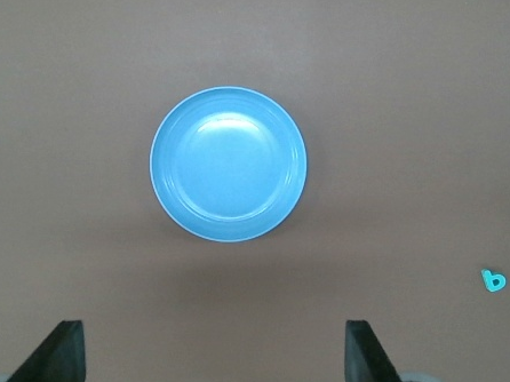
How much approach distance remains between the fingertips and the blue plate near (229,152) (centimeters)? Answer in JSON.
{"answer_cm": 41.4}
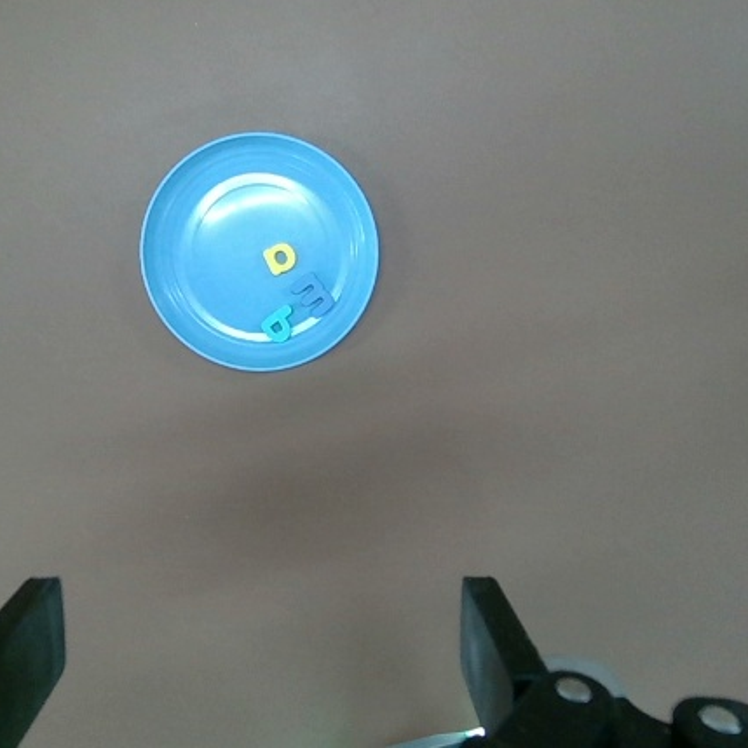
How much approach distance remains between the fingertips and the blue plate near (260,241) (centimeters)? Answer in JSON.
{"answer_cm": 42.3}
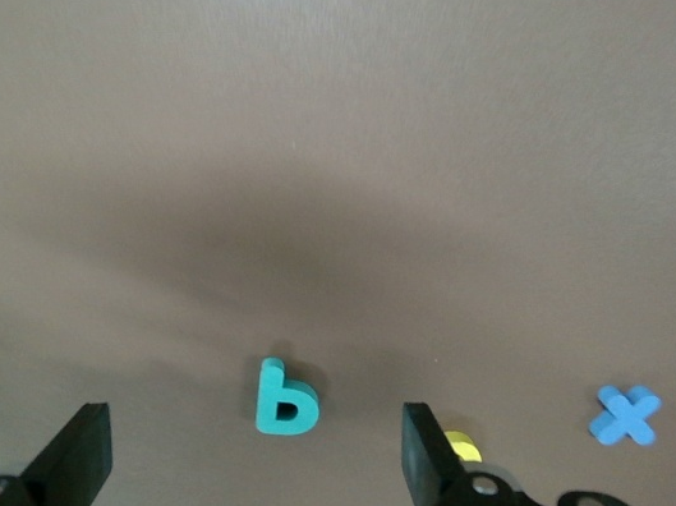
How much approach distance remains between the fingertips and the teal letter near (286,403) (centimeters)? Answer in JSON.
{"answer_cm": 4.5}
